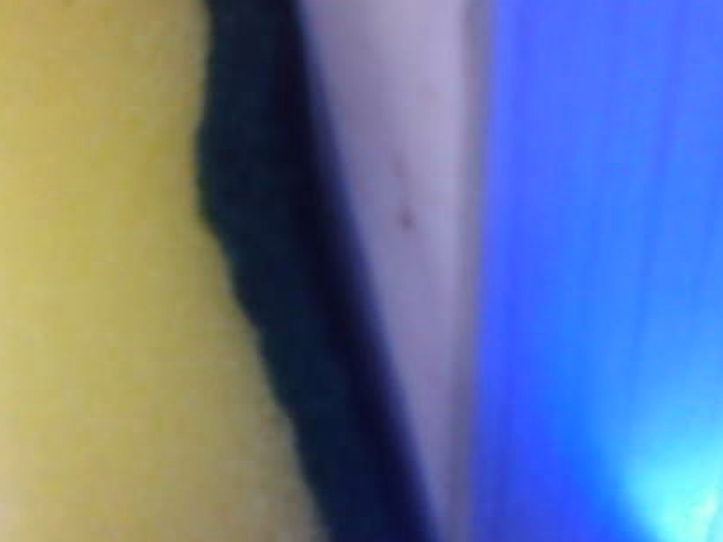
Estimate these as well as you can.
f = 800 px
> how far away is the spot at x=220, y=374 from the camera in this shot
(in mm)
77 mm.
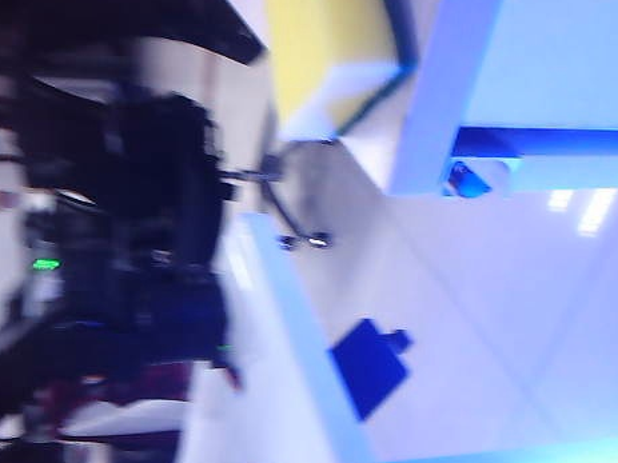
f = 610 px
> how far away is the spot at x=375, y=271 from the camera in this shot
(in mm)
1764 mm.
